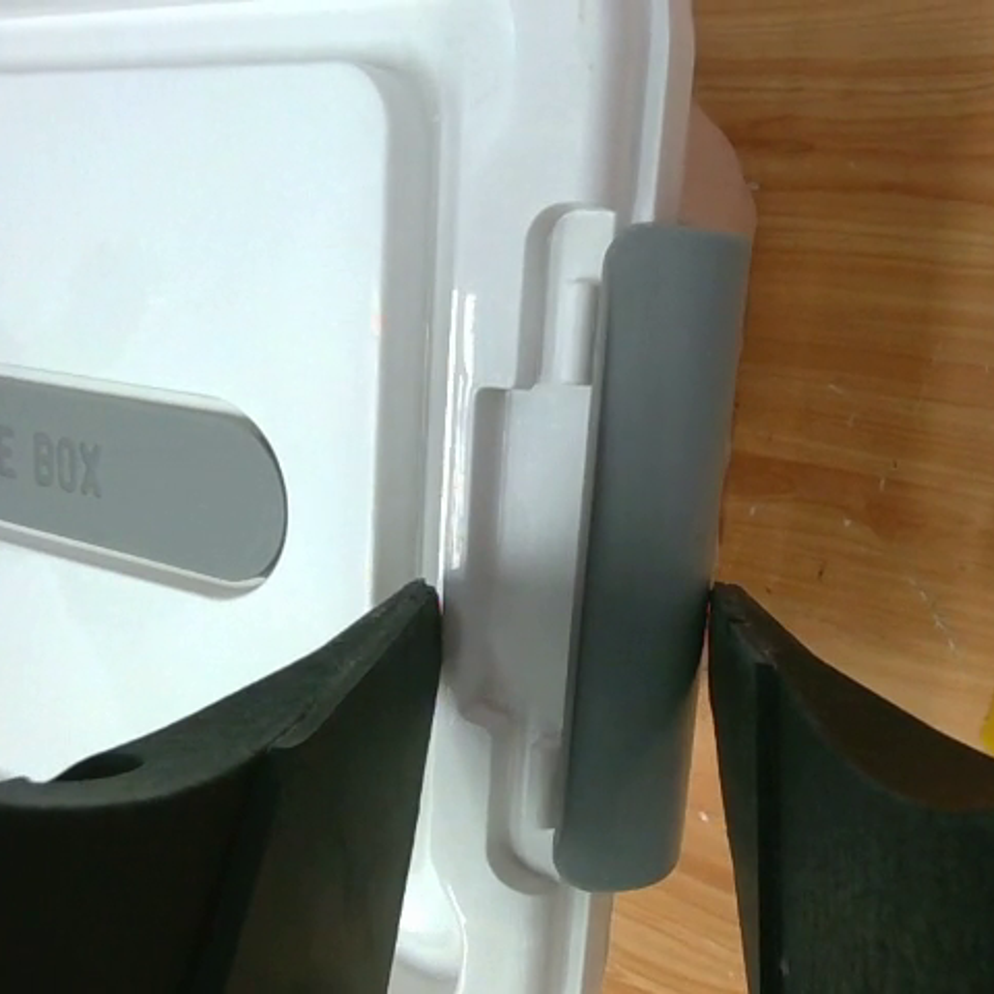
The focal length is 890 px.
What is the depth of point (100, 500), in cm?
17.2
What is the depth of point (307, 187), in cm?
14.2
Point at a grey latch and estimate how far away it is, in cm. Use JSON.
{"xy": [676, 268], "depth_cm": 12.6}
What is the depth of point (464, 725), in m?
0.144
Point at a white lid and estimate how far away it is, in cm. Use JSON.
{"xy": [249, 212], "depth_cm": 14.7}
